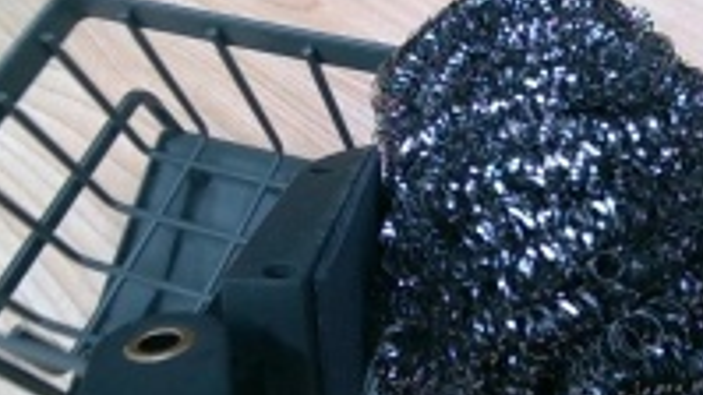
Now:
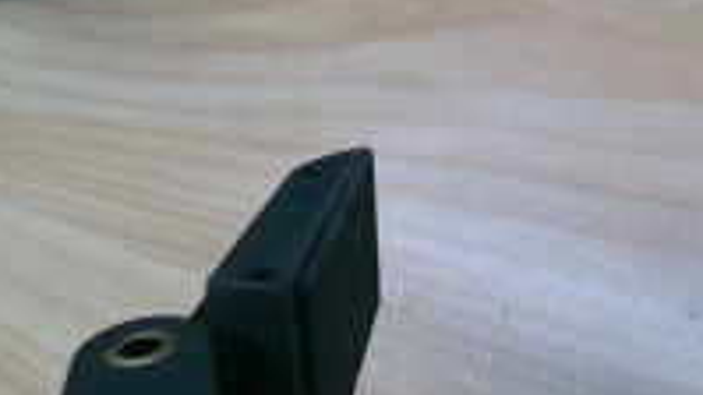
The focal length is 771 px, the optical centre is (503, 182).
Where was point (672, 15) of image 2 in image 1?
out of view
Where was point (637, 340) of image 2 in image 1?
out of view
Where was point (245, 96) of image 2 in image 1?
out of view
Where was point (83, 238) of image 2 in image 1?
out of view
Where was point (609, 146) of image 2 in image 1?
out of view
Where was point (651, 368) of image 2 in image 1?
out of view
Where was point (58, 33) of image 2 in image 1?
out of view
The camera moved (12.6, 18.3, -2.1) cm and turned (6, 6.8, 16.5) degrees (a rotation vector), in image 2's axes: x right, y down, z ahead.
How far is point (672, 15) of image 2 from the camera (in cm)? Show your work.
In image 1: out of view, so can't triangulate
Depth by eye: about 17.9 cm
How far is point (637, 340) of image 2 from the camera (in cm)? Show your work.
In image 1: out of view, so can't triangulate
Depth by eye: about 13.7 cm
